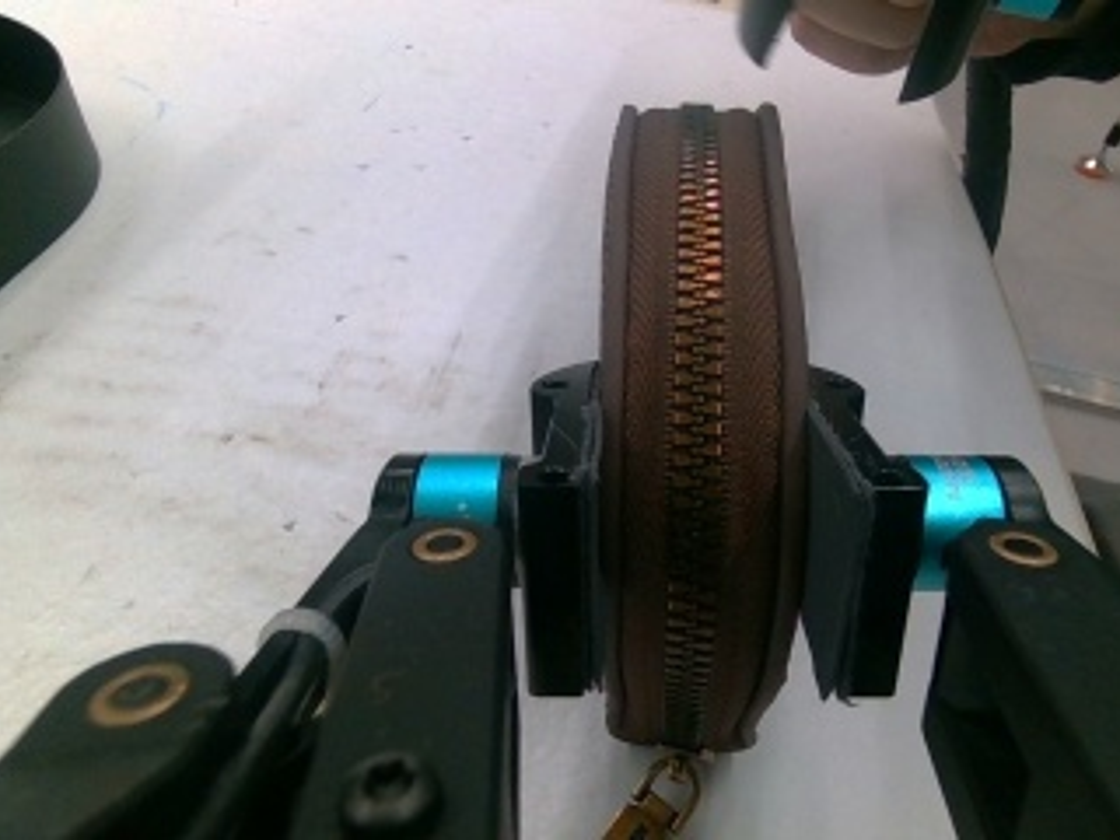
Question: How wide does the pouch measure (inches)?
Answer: 1.0in

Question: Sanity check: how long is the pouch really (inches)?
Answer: 3.6in

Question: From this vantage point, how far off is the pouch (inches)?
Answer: 3.5in

